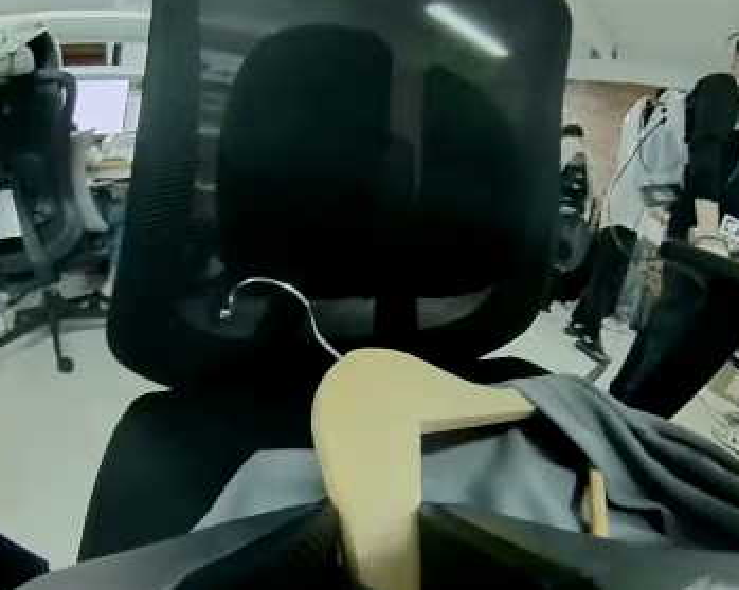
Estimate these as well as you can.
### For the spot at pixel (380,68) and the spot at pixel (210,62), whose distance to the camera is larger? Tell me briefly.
the spot at pixel (380,68)

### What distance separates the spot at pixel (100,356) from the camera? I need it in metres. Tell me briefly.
It's about 1.009m away.

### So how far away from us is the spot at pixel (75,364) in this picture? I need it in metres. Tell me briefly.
Roughly 0.930m.

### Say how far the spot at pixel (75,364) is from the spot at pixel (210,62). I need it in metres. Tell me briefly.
~1.311m

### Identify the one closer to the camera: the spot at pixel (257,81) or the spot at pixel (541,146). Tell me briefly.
Pretty sure it's the spot at pixel (257,81).

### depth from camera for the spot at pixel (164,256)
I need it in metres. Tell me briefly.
About 0.225m from the camera.

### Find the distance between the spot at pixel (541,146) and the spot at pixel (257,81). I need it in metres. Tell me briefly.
approx 0.319m

